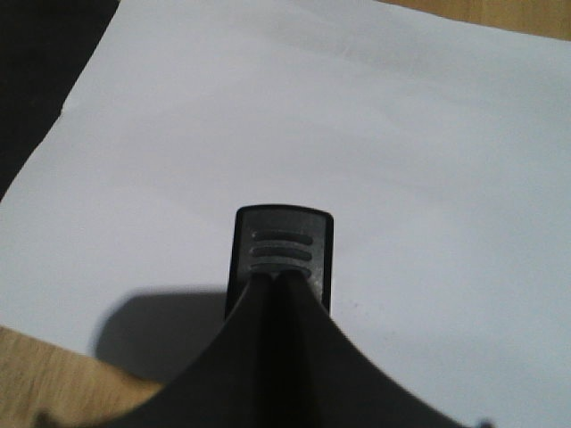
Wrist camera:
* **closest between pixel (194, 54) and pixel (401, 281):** pixel (401, 281)
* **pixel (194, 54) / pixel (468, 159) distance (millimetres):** 150
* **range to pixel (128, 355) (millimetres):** 188
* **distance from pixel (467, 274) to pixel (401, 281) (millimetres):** 28
